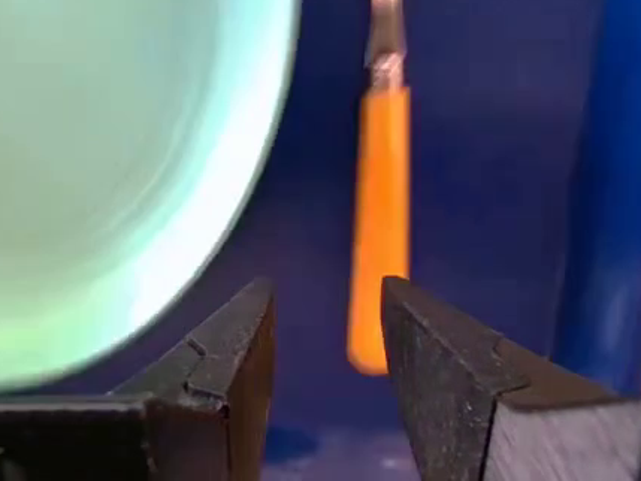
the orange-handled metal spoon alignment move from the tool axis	Right by 0.022 m, up by 0.049 m.
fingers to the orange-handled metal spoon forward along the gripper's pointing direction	0.065 m.
